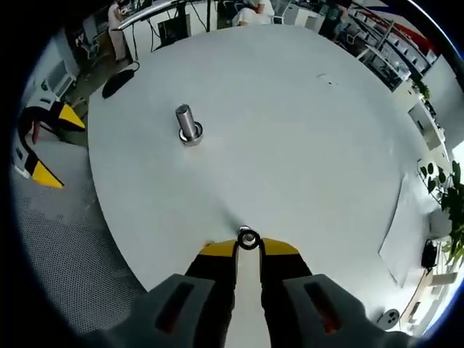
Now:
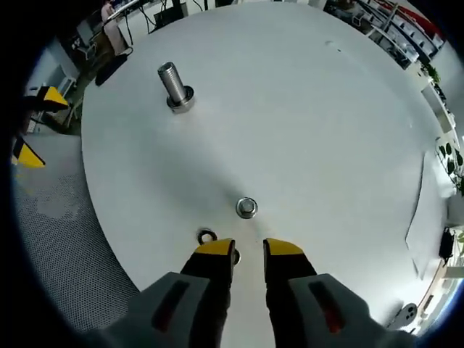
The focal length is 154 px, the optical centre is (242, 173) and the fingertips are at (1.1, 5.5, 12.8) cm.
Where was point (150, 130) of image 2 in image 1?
[161, 158]
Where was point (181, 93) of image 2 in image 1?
[192, 130]
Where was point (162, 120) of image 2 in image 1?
[171, 149]
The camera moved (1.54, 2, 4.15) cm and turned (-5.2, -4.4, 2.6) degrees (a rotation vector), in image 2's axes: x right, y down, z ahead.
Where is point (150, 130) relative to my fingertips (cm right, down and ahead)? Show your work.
Same point in image 1: (161, 158)
Lens distortion: too large to triangulate
Depth by eye ~ 16.9 cm
Right of the camera ~ -12.1 cm
Down from the camera ~ -5.5 cm
From the fingertips = (right, down, depth) - fingertips = (-12.1, -5.5, 16.9) - (1.1, 5.5, 12.8) = (-13.2, -11.0, 4.1) cm
Between the fingers? no
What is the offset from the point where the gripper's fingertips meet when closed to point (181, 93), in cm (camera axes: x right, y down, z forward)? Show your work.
Same point in image 1: (192, 130)
Lens distortion: too large to triangulate
Depth by eye ~ 15.1 cm
Right of the camera ~ -7.1 cm
Down from the camera ~ -9.2 cm
From the fingertips = (right, down, depth) - fingertips = (-7.1, -9.2, 15.1) - (1.1, 5.5, 12.8) = (-8.2, -14.7, 2.3) cm
Between the fingers? no
